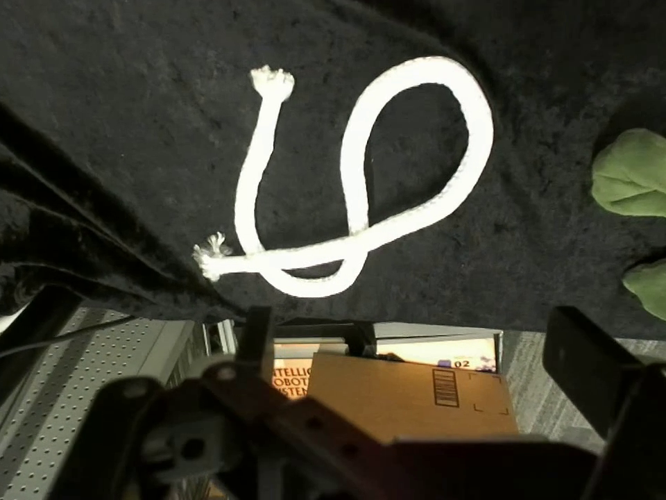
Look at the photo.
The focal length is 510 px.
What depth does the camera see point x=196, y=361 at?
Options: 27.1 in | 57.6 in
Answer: 57.6 in
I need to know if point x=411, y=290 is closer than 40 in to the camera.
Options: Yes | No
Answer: Yes
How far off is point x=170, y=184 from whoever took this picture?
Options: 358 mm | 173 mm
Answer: 358 mm
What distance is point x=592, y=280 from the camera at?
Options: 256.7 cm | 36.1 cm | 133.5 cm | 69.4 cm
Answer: 36.1 cm
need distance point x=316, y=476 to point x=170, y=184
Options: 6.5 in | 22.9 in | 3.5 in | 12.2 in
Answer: 12.2 in
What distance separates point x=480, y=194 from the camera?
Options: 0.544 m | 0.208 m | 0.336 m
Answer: 0.336 m
